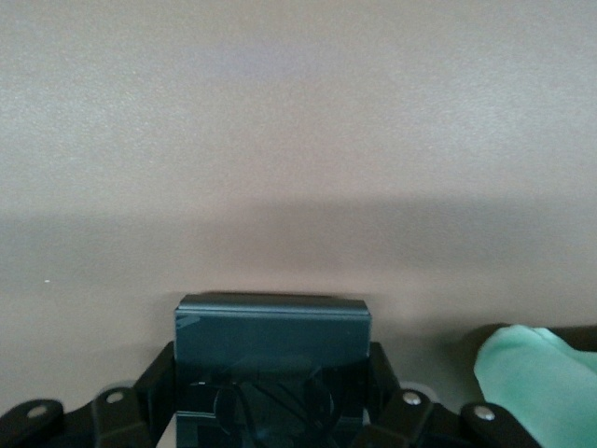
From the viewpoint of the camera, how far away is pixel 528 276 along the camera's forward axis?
0.533ft

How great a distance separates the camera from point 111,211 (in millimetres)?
145

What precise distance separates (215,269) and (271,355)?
0.045m

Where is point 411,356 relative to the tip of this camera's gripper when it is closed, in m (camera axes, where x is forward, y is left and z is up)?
(0.000, -0.061, 0.000)

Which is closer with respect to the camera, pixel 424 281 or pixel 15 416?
pixel 15 416

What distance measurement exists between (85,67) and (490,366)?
8.06 inches

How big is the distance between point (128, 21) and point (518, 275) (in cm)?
19.4

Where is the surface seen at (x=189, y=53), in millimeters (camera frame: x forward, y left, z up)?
(138, 43, 66)

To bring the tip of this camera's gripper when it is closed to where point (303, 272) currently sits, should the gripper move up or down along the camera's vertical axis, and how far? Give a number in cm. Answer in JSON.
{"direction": "up", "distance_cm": 4.0}

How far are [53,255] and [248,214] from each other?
0.081 metres

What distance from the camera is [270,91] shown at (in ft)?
0.468

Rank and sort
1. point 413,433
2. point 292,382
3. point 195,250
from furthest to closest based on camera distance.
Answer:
point 195,250 → point 292,382 → point 413,433

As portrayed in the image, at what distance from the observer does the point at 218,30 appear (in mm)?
138

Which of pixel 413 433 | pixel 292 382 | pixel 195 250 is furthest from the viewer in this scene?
pixel 195 250

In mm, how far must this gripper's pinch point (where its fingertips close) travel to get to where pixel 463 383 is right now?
88

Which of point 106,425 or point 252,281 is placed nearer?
point 106,425

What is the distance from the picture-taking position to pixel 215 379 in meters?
0.128

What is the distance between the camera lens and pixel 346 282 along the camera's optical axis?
15.6 centimetres

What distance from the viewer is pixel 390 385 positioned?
11.8 centimetres

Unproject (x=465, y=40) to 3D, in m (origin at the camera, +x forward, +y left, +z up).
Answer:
(0.145, -0.067, 0.075)

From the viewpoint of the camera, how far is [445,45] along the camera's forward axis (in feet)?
0.475

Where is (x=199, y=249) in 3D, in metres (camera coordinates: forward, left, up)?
(0.150, 0.042, -0.010)

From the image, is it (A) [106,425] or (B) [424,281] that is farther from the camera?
(B) [424,281]

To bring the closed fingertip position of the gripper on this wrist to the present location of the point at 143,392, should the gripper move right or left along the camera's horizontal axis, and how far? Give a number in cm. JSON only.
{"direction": "left", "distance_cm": 4.0}

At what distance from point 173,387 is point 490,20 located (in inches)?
7.58

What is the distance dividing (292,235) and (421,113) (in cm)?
7.3

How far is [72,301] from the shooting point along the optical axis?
0.488 feet
